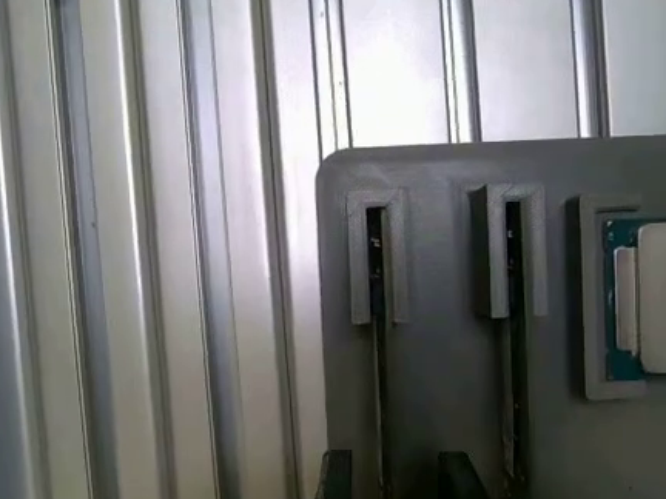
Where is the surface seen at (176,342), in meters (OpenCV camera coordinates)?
(-0.049, 0.029, 0.189)

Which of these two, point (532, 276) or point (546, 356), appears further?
point (546, 356)

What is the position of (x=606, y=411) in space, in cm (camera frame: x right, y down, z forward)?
(8.2, 4.9, 17.6)

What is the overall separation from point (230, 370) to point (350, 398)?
39mm

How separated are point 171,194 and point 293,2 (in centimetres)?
7.0

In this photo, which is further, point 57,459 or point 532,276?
point 57,459

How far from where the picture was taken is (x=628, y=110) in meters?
0.185

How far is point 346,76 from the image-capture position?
0.190 meters

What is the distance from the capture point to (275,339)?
0.187m

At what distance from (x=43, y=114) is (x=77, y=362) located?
7.8 centimetres

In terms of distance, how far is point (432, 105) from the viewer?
18.8 cm

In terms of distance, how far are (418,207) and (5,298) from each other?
0.131 meters

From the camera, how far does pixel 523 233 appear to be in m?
0.156

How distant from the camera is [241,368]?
0.615ft

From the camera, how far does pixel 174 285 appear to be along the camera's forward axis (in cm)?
18.9

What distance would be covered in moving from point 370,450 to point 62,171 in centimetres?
12.8

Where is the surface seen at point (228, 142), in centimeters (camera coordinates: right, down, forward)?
(-3.2, -3.3, 19.0)

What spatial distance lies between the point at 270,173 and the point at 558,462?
0.407 ft

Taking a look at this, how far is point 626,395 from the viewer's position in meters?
0.166

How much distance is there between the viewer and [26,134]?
19.2 centimetres

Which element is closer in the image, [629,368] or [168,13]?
[629,368]
